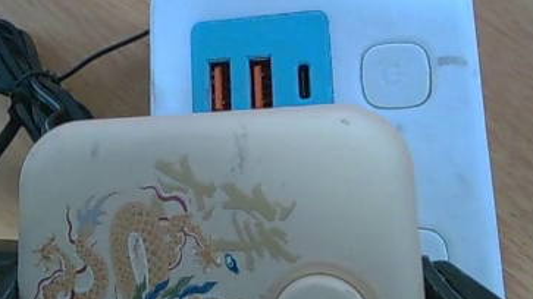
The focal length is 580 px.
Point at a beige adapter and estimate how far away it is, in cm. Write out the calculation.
Pixel: (220, 264)
Endpoints: (19, 274), (420, 274)
Size in the image = 420 − 19 = 401 px
Real size ≈ 5.4 cm
Depth = focal length × real size ÷ size in the image = 580 × 5.4 ÷ 401 = 7.8 cm
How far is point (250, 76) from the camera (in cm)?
13.8
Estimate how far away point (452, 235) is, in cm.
12.4
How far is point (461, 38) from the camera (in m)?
0.128
